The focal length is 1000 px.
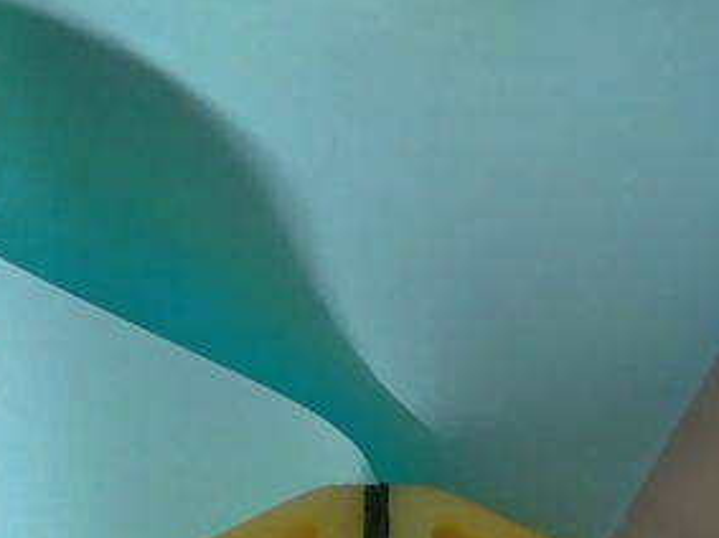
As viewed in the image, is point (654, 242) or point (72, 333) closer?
point (654, 242)

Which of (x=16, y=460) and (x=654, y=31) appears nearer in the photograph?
(x=654, y=31)

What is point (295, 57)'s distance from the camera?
0.334 feet

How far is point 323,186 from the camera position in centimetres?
10.2

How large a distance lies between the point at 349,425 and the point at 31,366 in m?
0.04

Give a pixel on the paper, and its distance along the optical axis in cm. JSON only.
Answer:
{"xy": [524, 183], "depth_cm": 9.5}

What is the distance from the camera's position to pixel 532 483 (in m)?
0.10

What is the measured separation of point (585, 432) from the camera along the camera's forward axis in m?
0.10

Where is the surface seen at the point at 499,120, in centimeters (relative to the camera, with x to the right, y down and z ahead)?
(1.3, -1.4, 9.5)

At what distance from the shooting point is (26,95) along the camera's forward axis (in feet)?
0.38

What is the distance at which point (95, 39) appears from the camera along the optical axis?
0.11m

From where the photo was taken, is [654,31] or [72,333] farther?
[72,333]

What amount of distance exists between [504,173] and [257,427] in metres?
0.04

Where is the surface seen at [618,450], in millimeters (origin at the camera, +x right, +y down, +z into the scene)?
(24, 17, 95)

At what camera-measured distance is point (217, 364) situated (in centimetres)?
10.9

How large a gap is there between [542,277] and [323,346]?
24 mm

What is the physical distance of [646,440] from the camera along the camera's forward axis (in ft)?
0.31
